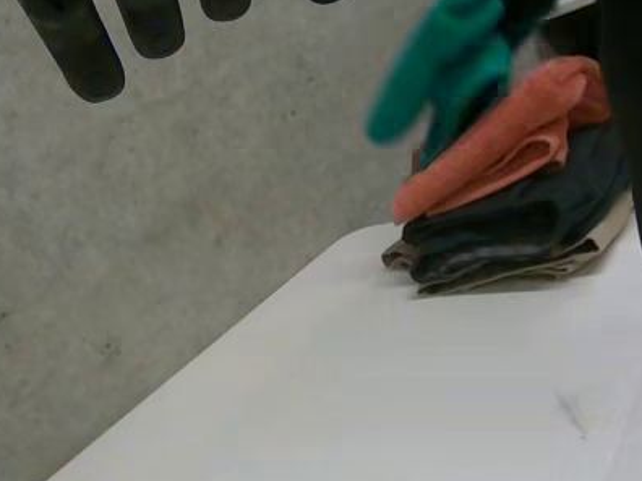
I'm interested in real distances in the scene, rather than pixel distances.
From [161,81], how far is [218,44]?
117mm

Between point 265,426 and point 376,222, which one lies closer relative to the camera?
point 265,426

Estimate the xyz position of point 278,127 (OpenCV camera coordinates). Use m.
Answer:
(-0.064, -0.170, 0.953)

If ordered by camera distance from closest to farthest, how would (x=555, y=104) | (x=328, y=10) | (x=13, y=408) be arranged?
(x=555, y=104), (x=13, y=408), (x=328, y=10)

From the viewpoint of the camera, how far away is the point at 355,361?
599 mm

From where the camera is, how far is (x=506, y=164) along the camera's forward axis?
57.9cm

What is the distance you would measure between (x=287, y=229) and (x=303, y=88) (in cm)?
23.0

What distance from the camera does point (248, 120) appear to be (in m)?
0.91

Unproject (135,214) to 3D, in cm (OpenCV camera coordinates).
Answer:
(-22.2, -3.1, 76.9)

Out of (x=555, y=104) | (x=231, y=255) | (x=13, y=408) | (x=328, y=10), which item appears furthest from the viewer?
(x=328, y=10)

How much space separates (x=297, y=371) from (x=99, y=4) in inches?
19.55

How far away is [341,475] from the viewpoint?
1.481 feet

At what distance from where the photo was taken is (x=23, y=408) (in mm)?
655

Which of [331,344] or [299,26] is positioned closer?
[331,344]

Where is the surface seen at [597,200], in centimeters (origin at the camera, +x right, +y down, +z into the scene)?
(23.9, -3.5, 54.0)

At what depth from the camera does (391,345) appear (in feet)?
1.97

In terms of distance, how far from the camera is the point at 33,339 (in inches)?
26.40

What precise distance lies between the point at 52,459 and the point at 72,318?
0.15 m

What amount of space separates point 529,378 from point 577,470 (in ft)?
0.34

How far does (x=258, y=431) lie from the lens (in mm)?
560

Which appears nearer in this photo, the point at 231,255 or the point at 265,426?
the point at 265,426

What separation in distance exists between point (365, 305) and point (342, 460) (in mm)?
269

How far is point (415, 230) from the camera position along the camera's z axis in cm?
64.8
